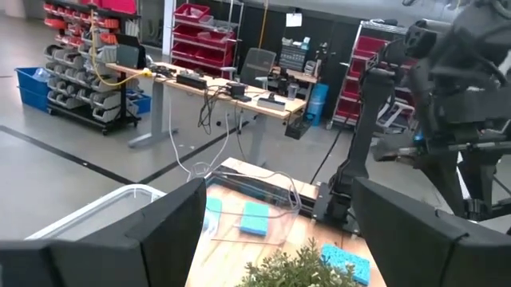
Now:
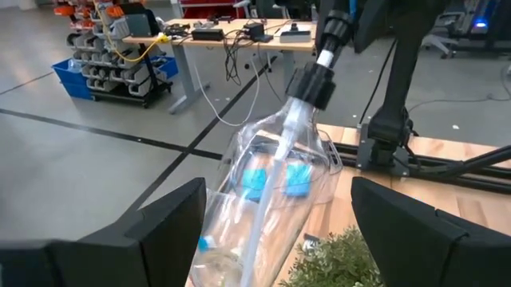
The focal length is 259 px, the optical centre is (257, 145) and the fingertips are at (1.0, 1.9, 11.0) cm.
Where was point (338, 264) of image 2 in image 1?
[292, 274]
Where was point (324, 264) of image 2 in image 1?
[277, 273]
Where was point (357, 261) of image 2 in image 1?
[311, 273]
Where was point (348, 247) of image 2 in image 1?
[304, 261]
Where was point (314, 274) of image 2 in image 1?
[264, 283]
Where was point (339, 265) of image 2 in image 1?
[292, 275]
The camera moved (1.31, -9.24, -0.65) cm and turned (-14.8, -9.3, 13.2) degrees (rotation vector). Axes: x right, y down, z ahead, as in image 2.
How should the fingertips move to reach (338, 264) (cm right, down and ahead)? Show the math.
Same point in image 1: (292, 274)
Lens distortion: small
Corrected for the turn = (292, 274) rotated by (14.8, 9.3, -13.2) degrees = (351, 187)
Parallax in y = 187 - 264 = -77 px
Pixels from centre = 187 - 145 = 42 px
Depth = (focal length · move down - pixels from centre · move ahead) / parallax = (259 · (-9.24) - 42 · (-0.65)) / (-77) = (-2393.16 - (-27.3)) / (-77) = -2365.86 / (-77) = 30.7 cm
Right of the camera = (x - centre x) · depth / focal length = (338 - 257) · 30.7 / 259 = 9.6 cm
Down from the camera = (y - centre y) · depth / focal length = (264 - 145) · 30.7 / 259 = 14.1 cm
From the fingertips = (right, down, depth) - fingertips = (9.6, 14.1, 30.7) - (1.0, 1.9, 11.0) = (8.6, 12.2, 19.7) cm
Between the fingers? no
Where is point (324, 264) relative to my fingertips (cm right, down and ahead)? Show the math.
Same point in image 1: (277, 273)
Lens distortion: small
Corrected for the turn = (277, 273) rotated by (14.8, 9.3, -13.2) degrees = (337, 189)
Parallax in y = 189 - 264 = -75 px
Pixels from centre = 189 - 145 = 44 px
Depth = (focal length · move down - pixels from centre · move ahead) / parallax = (259 · (-9.24) - 44 · (-0.65)) / (-75) = (-2393.16 - (-28.6)) / (-75) = -2364.56 / (-75) = 31.5 cm
Right of the camera = (x - centre x) · depth / focal length = (324 - 257) · 31.5 / 259 = 8.1 cm
Down from the camera = (y - centre y) · depth / focal length = (264 - 145) · 31.5 / 259 = 14.5 cm
From the fingertips = (right, down, depth) - fingertips = (8.1, 14.5, 31.5) - (1.0, 1.9, 11.0) = (7.1, 12.6, 20.5) cm
Between the fingers? no
